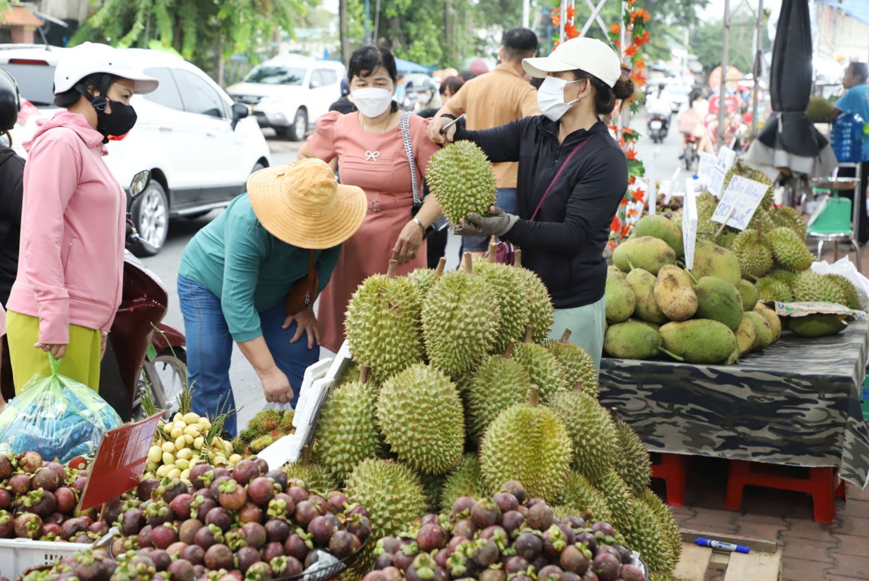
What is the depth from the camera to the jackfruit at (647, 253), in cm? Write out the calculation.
Edge pixels: (613, 252), (676, 257)
Real size across the line of sight ≈ 31.6 cm
Size in the image = √((676 − 613)² + (257 − 252)²) = 63 px
Focal length ≈ 860 px
Distance from the camera = focal length × real size / size in the image = 860 × 31.6 / 63 = 431.4 cm
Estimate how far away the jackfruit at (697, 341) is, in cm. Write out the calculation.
Edge pixels: (663, 341), (736, 341)
Real size across the line of sight ≈ 33.3 cm
Size in the image = 736 − 663 = 73 px
Distance from the camera = focal length × real size / size in the image = 860 × 33.3 / 73 = 392.3 cm
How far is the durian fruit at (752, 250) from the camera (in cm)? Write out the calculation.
Edge pixels: (742, 231), (761, 276)
Real size across the line of sight ≈ 27.9 cm
Size in the image = √((761 − 742)² + (276 − 231)²) = 49 px
Distance from the camera = focal length × real size / size in the image = 860 × 27.9 / 49 = 489.7 cm
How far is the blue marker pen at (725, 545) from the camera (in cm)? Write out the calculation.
Edge pixels: (694, 540), (749, 551)
Real size across the line of sight ≈ 19.3 cm
Size in the image = √((749 − 694)² + (551 − 540)²) = 56 px
Distance from the camera = focal length × real size / size in the image = 860 × 19.3 / 56 = 296.4 cm
